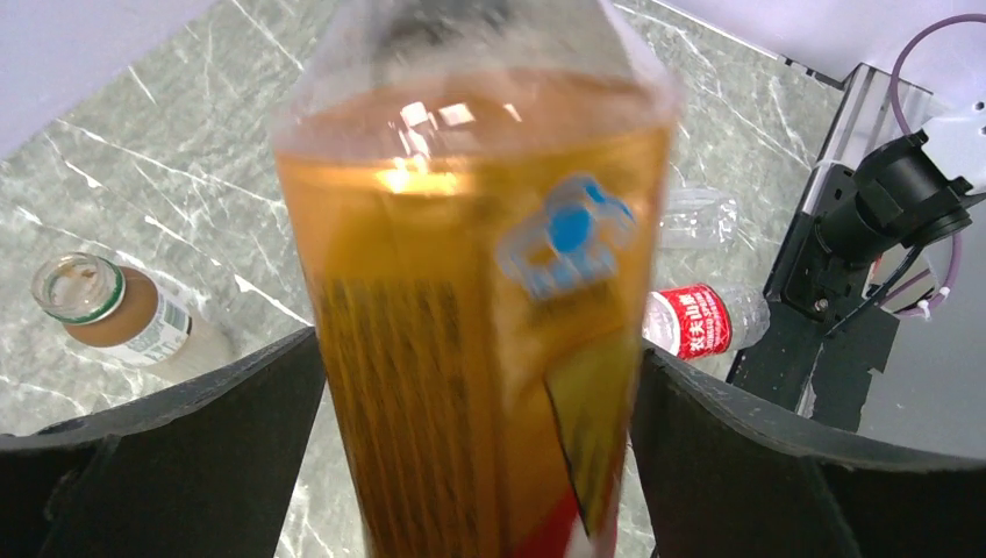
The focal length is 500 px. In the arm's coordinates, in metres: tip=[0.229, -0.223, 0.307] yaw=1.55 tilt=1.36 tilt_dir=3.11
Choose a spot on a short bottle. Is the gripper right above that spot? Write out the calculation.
Short bottle: at (707, 320)
Going straight down, the gripper lands at: (459, 464)
Offset right in the picture ~ 0.200 m
Offset up in the picture ~ 0.111 m
Picture right, in the arm's axes = (cos(yaw), sin(yaw)) = (cos(1.55), sin(1.55)) = (0.021, 1.000)
Picture up, in the arm's axes = (-sin(yaw), cos(yaw)) = (-1.000, 0.021)
Move = offset right * picture right + offset up * picture up = 0.200 * (0.021, 1.000) + 0.111 * (-1.000, 0.021) = (-0.107, 0.202) m
Target = tip + move = (0.229, -0.223) + (-0.107, 0.202) = (0.122, -0.021) m
Distance to move = sqrt((-0.107)**2 + 0.202**2) = 0.229 m
Lined up (within 0.02 m)? 0.229 >= 0.02, so no
